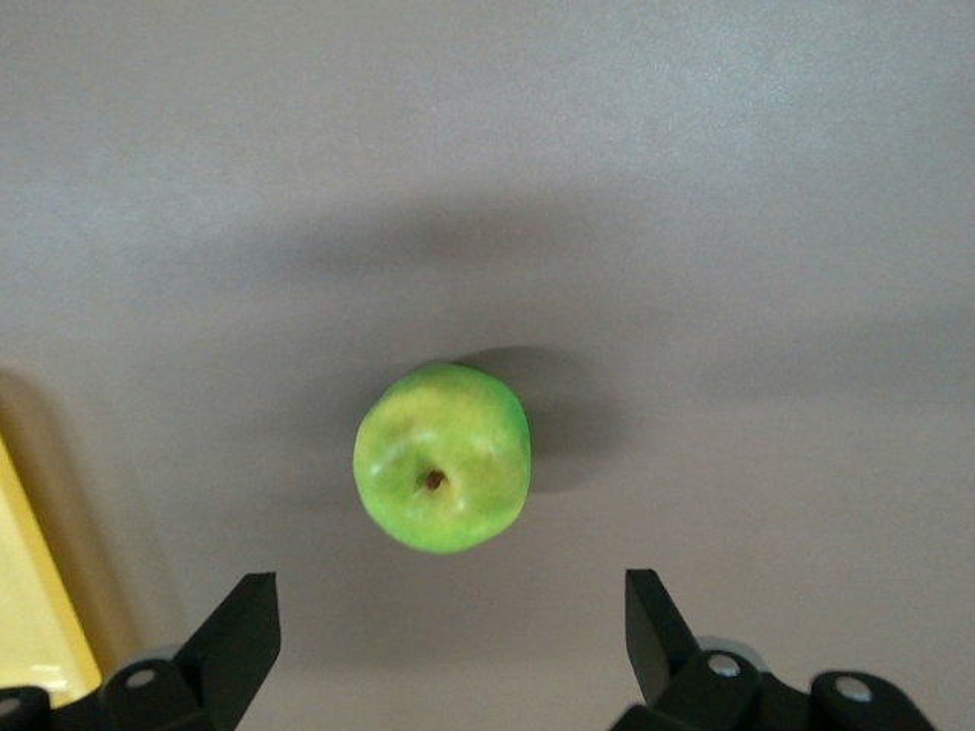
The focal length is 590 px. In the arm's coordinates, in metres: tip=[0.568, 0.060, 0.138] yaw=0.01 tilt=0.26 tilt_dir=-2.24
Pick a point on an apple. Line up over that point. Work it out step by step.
Apple: pixel (442, 457)
Spot straight below the gripper: (494, 454)
Offset right in the image ≈ -0.021 m
Offset up in the image ≈ -0.001 m
Image right, in the arm's axes = (cos(yaw), sin(yaw)) = (cos(0.01), sin(0.01)) = (1.000, 0.010)
Image up, in the arm's axes = (-sin(yaw), cos(yaw)) = (-0.010, 1.000)
Move = offset right × image right + offset up × image up = -0.021 × (1.000, 0.010) + (-0.001) × (-0.010, 1.000) = (-0.021, -0.001) m
Target = tip + move = (0.568, 0.060) + (-0.021, -0.001) = (0.547, 0.059) m
Length of the move = √((-0.021)² + (-0.001)²) = 0.021 m
Lined up to begin with (within 0.02 m)? 0.021 ≥ 0.02, so no
